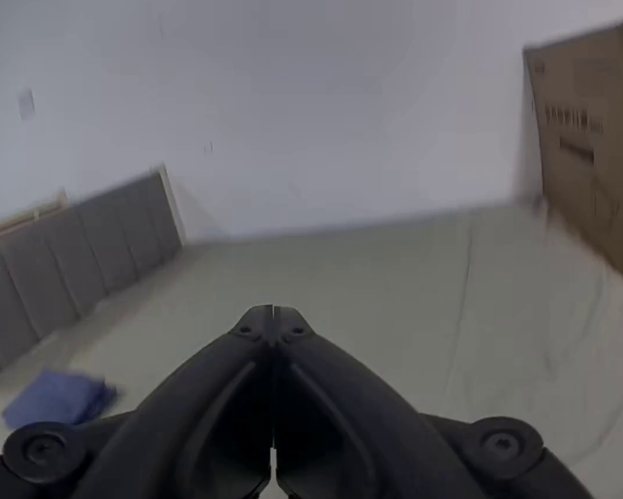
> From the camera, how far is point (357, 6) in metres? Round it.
0.90 metres
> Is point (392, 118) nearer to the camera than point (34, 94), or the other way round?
point (392, 118)
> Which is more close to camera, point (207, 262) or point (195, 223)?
point (207, 262)
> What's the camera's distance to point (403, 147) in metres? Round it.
1.09 metres
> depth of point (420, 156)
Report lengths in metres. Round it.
1.09 metres
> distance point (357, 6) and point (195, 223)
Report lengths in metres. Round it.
1.13 metres
